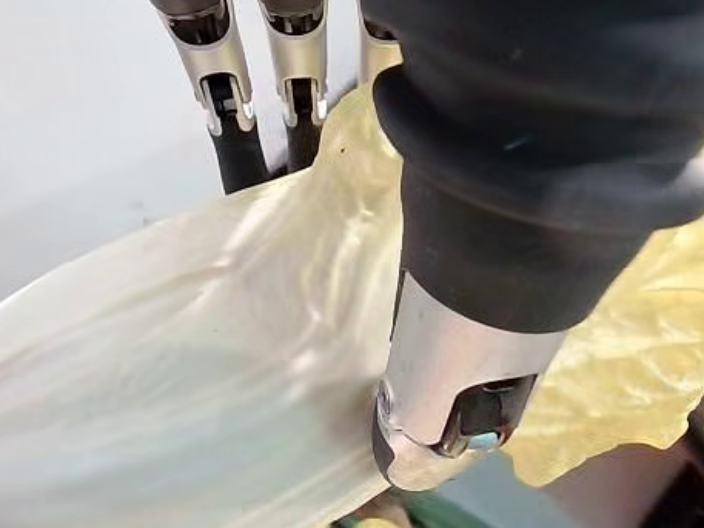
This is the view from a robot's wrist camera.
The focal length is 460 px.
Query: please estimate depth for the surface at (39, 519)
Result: Roughly 114 mm.
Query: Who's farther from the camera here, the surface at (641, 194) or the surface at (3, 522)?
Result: The surface at (3, 522) lies farther out.
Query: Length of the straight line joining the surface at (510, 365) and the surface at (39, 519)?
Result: Straight line: 118 mm.
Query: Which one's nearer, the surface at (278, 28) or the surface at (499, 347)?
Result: It's the surface at (499, 347).
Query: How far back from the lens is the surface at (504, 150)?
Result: Roughly 50 mm.
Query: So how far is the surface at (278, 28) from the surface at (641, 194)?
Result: Roughly 119 mm.
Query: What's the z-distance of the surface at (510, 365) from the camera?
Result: The surface at (510, 365) sits about 68 mm away.
